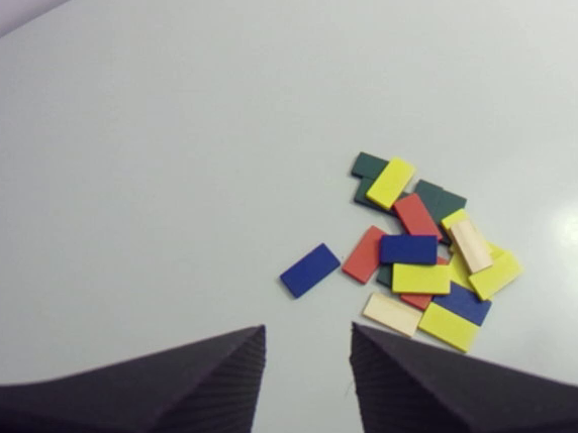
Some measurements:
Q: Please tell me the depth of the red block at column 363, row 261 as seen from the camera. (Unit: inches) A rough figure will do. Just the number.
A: 13
